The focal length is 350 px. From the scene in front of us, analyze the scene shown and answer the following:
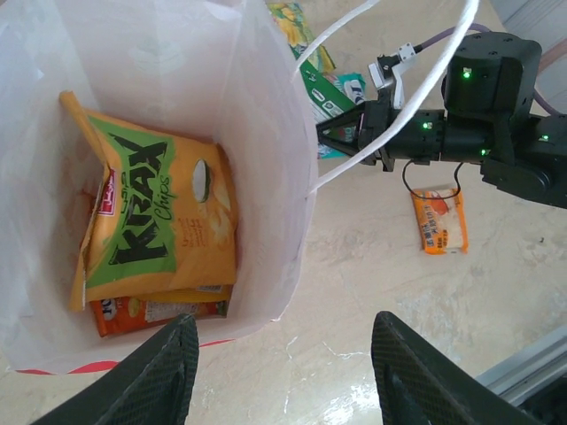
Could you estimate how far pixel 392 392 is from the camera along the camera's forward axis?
0.082 m

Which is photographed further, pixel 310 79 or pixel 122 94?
pixel 310 79

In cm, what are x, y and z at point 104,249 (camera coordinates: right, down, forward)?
(-12.7, 2.8, 24.8)

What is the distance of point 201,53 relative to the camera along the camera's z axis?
0.808 feet

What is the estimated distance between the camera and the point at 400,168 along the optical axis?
52.0 cm

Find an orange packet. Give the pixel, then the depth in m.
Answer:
[151,310], 0.345 m

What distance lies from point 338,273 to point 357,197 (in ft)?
0.364

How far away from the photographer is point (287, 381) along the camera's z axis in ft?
1.317

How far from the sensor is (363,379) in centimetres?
42.3

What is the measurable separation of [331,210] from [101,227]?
303mm

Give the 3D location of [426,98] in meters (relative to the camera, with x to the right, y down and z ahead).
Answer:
(0.243, -0.185, 0.570)

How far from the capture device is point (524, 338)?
1.623ft

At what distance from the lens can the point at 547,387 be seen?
0.481 meters

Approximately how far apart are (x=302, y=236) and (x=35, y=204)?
17.8 cm

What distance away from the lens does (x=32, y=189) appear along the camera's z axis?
223mm

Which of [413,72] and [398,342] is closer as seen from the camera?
[398,342]

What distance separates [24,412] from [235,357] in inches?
8.23
